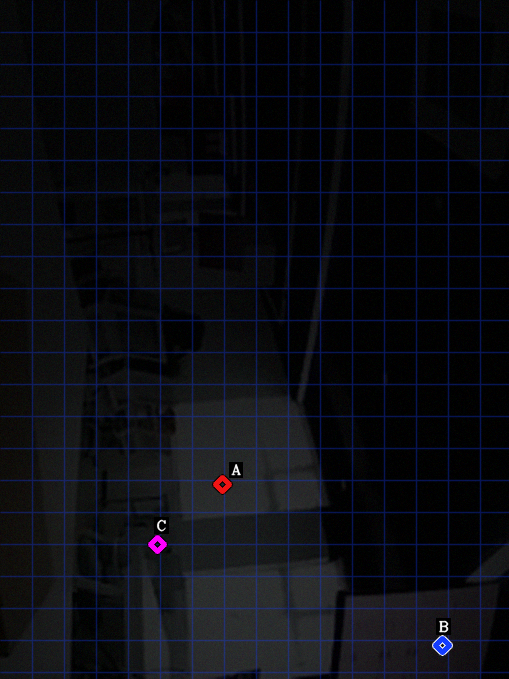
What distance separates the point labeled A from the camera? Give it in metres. 5.51
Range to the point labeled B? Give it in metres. 0.84
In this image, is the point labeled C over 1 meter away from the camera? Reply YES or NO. YES.
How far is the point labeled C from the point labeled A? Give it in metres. 2.88
